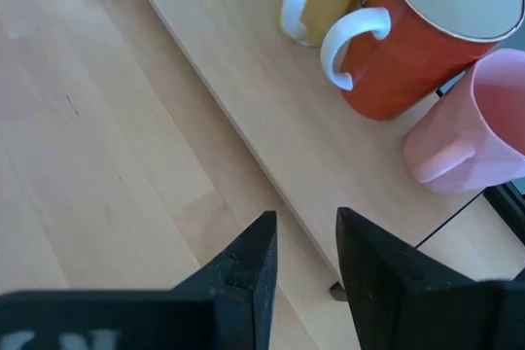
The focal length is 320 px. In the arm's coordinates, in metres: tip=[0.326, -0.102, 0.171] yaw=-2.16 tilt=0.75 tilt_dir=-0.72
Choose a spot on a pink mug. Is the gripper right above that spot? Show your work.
Pink mug: pixel (508, 116)
Spot straight below the gripper: (261, 273)
Error right in the picture ≈ 0.185 m
Error up in the picture ≈ 0.114 m
Picture right, in the arm's axes = (cos(yaw), sin(yaw)) = (cos(-2.16), sin(-2.16)) = (-0.556, -0.831)
Picture up, in the arm's axes = (-sin(yaw), cos(yaw)) = (0.831, -0.556)
Move = error right × picture right + error up × picture up = 0.185 × (-0.556, -0.831) + 0.114 × (0.831, -0.556) = (-0.008, -0.217) m
Goal = tip + move = (0.326, -0.102) + (-0.008, -0.217) = (0.318, -0.319) m
Length of the move = √((-0.008)² + (-0.217)²) = 0.217 m
Lined up (within 0.02 m)? 0.217 ≥ 0.02, so no
